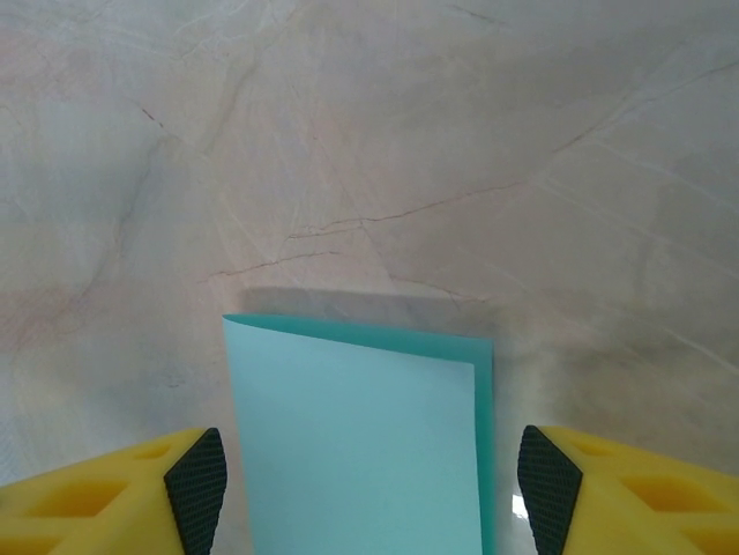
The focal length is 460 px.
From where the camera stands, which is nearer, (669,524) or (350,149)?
(669,524)

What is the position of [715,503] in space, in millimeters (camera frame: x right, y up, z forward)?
(48, -30, 61)

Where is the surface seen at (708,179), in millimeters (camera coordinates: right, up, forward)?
(60, 17, 78)

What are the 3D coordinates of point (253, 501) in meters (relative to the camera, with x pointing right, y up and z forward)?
(-0.043, -0.086, 0.174)

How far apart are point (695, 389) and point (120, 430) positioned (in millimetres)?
254

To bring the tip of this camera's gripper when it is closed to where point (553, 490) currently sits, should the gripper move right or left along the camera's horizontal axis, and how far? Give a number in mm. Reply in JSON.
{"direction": "right", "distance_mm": 31}

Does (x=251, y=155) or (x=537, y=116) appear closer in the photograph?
(x=537, y=116)

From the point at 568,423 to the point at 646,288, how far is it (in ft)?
0.110

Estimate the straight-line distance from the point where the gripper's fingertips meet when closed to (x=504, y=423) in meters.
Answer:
0.035

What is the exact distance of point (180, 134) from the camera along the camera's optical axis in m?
0.170

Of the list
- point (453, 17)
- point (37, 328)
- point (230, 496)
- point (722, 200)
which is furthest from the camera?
point (37, 328)

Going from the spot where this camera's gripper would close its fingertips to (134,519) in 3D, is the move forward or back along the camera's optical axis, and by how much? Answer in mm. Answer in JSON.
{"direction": "back", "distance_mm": 32}

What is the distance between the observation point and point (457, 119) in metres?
0.104

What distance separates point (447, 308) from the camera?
0.112 meters

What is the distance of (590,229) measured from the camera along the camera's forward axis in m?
0.091

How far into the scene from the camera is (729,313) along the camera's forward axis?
7.9cm

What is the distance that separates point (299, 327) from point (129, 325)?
0.385 feet

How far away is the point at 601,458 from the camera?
0.073 m

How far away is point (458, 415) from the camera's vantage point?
0.114 meters

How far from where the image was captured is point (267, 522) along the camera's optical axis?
0.171 m

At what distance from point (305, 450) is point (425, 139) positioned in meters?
0.107

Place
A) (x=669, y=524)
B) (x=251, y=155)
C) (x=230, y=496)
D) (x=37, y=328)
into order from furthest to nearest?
(x=37, y=328) → (x=230, y=496) → (x=251, y=155) → (x=669, y=524)

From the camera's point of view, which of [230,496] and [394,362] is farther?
[230,496]

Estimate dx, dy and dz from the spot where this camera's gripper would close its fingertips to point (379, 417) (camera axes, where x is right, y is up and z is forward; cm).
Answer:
(0.3, -0.5, 3.8)

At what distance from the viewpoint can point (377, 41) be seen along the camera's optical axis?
11.4 cm

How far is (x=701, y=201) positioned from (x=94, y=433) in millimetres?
302

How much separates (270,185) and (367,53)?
5.0cm
